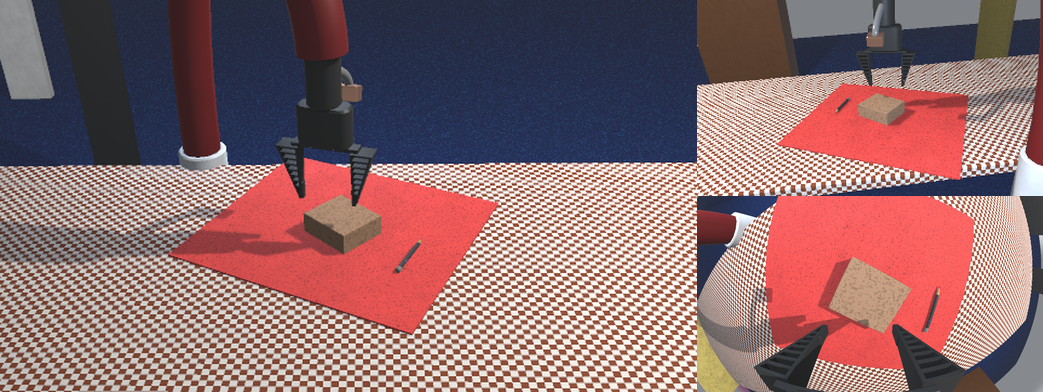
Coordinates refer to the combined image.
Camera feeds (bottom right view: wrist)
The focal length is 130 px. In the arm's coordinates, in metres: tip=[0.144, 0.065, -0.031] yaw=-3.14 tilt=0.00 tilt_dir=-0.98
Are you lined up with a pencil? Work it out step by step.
Pencil: pixel (932, 310)
Where the gripper would land: (861, 316)
Error right in the image ≈ 0.128 m
Error up in the image ≈ -0.008 m, after correcting for the viewing angle (in raw pixels, the point is above the landing spot)
Image right, in the arm's axes = (cos(yaw), sin(yaw)) = (cos(-3.14), sin(-3.14)) = (-1.000, -0.002)
Image up, in the arm's axes = (-sin(yaw), cos(yaw)) = (0.002, -1.000)
Move = error right * image right + error up * image up = 0.128 * (-1.000, -0.002) + (-0.008) * (0.002, -1.000) = (-0.128, 0.008) m
Goal = tip + move = (0.144, 0.065) + (-0.128, 0.008) = (0.016, 0.073) m
Length of the move = sqrt((-0.128)^2 + 0.008^2) = 0.128 m
Lined up (within 0.02 m)? 0.128 >= 0.02, so no
